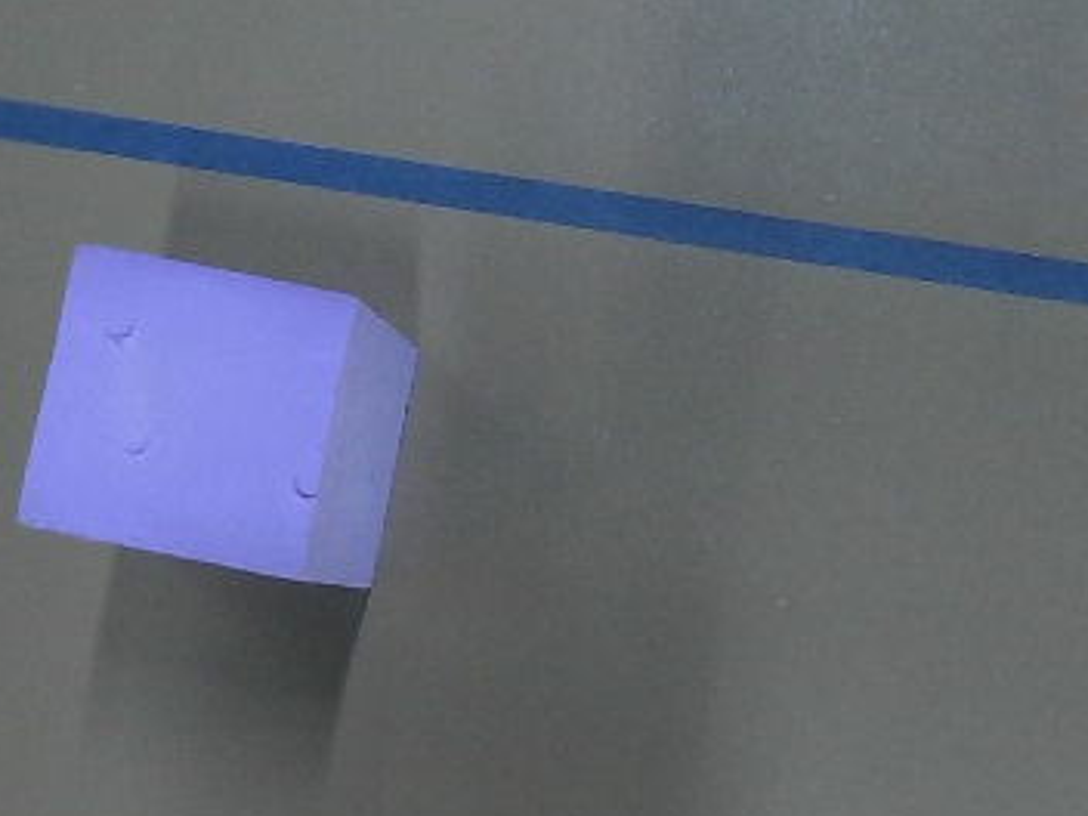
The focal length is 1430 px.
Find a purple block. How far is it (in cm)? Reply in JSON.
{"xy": [221, 415], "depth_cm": 29.1}
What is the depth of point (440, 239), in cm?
35.3
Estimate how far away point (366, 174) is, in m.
0.355
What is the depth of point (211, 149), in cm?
35.7
